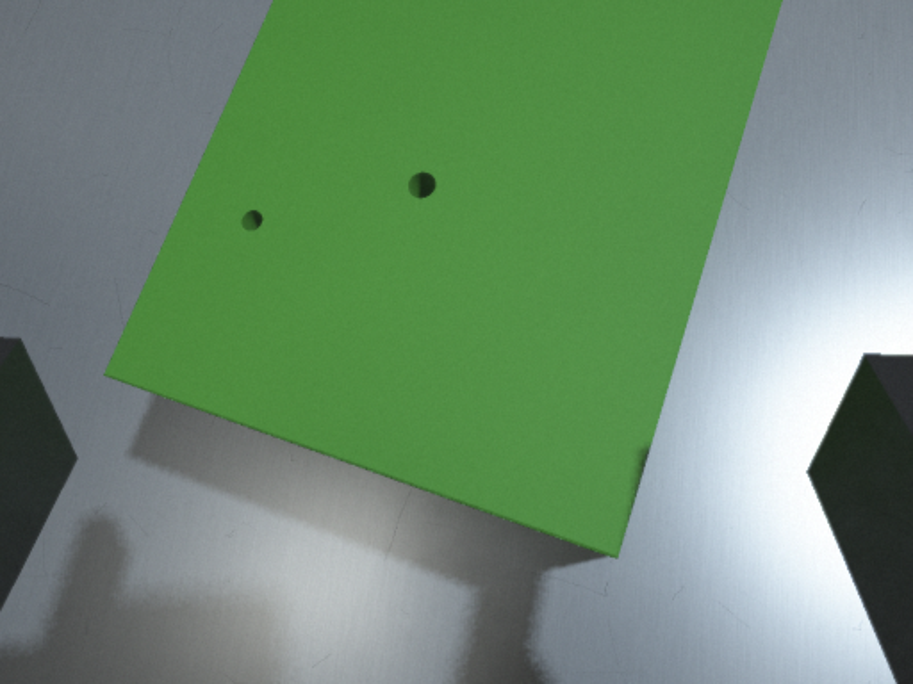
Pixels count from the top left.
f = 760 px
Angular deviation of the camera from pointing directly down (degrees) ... 18
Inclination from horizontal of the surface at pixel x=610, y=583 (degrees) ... 0
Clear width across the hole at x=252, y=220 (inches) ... 0.2
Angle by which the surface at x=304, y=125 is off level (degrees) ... 0
